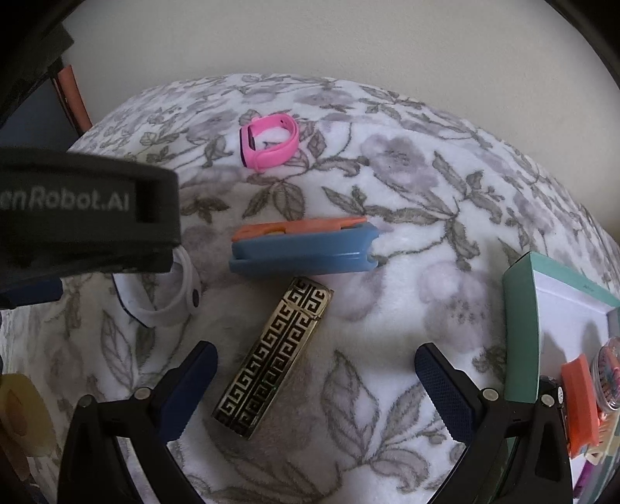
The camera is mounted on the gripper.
Now determine: the surface at (x=363, y=114) or the surface at (x=403, y=149), which is farther from the camera?
The surface at (x=363, y=114).
I need to know which of the surface at (x=127, y=156) and the surface at (x=430, y=320) is farther from the camera.
The surface at (x=127, y=156).
what's the real distance the surface at (x=127, y=156) to the surface at (x=403, y=149)
31.4 cm.
Could you estimate how far the surface at (x=364, y=126) is from the camera?
18.7 cm.
please estimate depth for the surface at (x=440, y=269)
13.1 cm.
Please report the distance between the lens and the surface at (x=486, y=235).
14.3 cm.
How far apart are the surface at (x=364, y=126) and the surface at (x=363, y=114) in real space, point to point?
5.0 cm.
